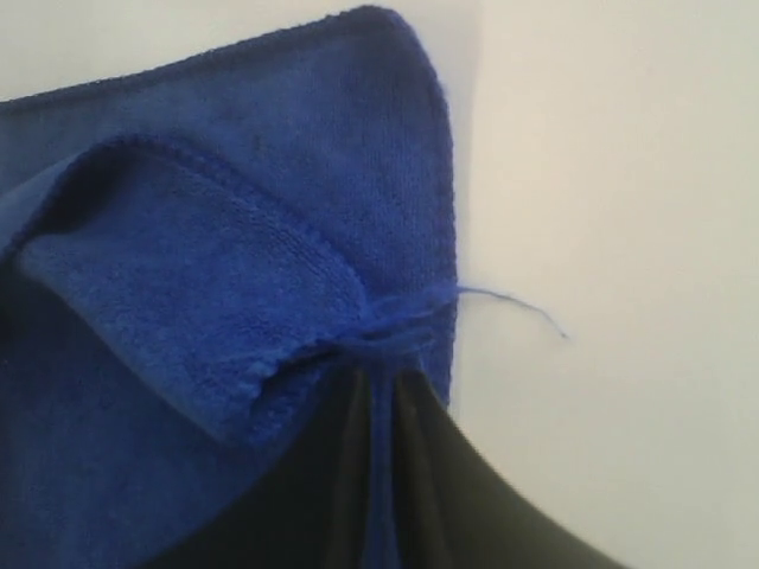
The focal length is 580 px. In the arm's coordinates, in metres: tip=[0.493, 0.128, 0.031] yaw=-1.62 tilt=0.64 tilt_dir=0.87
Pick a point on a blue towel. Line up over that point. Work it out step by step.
Blue towel: pixel (225, 216)
Where the gripper would land: (415, 398)
Error right in the picture ~ -0.054 m
Error up in the picture ~ 0.043 m
Picture right, in the arm's axes = (cos(yaw), sin(yaw)) = (cos(-1.62), sin(-1.62)) = (-0.049, -0.999)
Picture up, in the arm's axes = (-sin(yaw), cos(yaw)) = (0.999, -0.049)
Move = error right * picture right + error up * picture up = -0.054 * (-0.049, -0.999) + 0.043 * (0.999, -0.049) = (0.046, 0.052) m
Goal = tip + move = (0.493, 0.128) + (0.046, 0.052) = (0.539, 0.180) m
Distance to move = sqrt(0.046**2 + 0.052**2) = 0.069 m
Lined up to begin with (within 0.02 m)? 0.069 >= 0.02, so no
